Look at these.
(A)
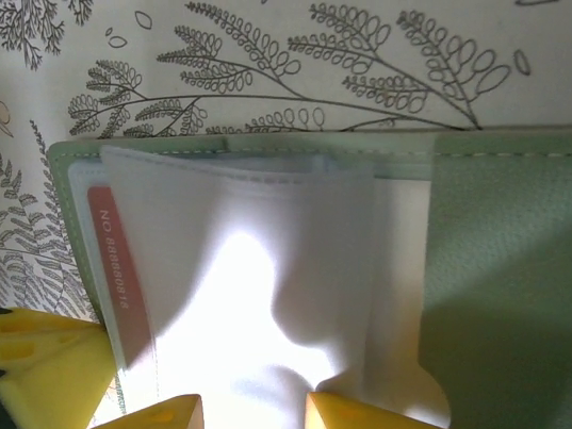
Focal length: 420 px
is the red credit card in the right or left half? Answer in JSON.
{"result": "left"}
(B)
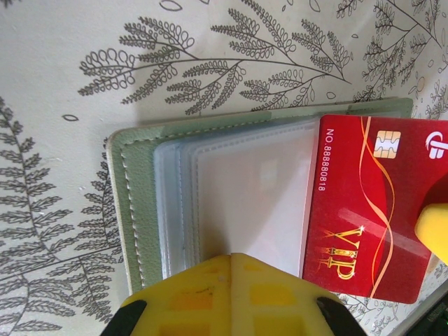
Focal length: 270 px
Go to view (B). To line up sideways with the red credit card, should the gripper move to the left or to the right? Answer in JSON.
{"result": "right"}
